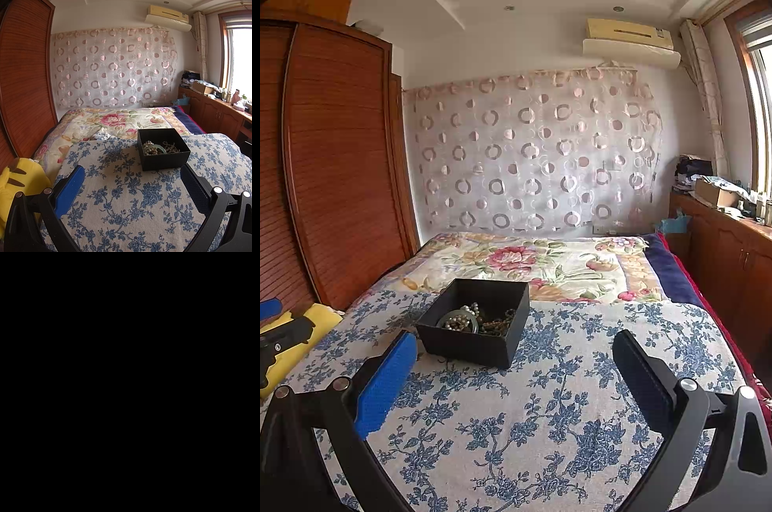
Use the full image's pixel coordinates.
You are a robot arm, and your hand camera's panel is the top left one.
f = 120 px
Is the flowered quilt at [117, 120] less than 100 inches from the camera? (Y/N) Y
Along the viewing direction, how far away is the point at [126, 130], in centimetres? 104.9
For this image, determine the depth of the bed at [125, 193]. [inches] 9.2
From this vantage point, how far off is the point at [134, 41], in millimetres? 1693
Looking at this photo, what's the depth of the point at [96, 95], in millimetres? 2069
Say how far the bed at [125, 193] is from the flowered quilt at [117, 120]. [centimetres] 103.2
